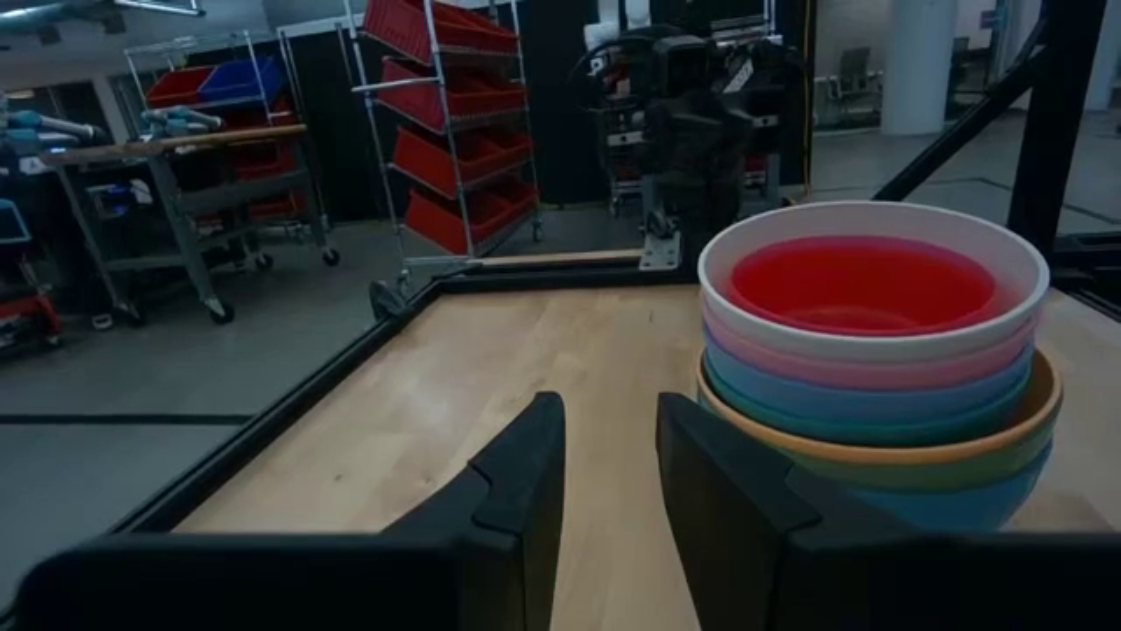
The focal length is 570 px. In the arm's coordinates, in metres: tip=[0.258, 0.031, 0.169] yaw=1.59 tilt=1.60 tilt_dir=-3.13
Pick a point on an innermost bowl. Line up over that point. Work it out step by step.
Innermost bowl: pixel (860, 279)
Going straight down, the gripper lands: below the picture
Offset right in the picture ≈ 0.163 m
Offset up in the picture ≈ 0.229 m
Picture right, in the arm's axes = (cos(yaw), sin(yaw)) = (cos(1.59), sin(1.59)) = (-0.019, 1.000)
Picture up, in the arm's axes = (-sin(yaw), cos(yaw)) = (-1.000, -0.019)
Move = offset right · picture right + offset up · picture up = 0.163 · (-0.019, 1.000) + 0.229 · (-1.000, -0.019) = (-0.232, 0.159) m
Goal = tip + move = (0.258, 0.031) + (-0.232, 0.159) = (0.026, 0.190) m
Distance to move = √((-0.232)² + 0.159²) = 0.281 m
Lined up before moving (within 0.02 m)? 0.281 ≥ 0.02, so no
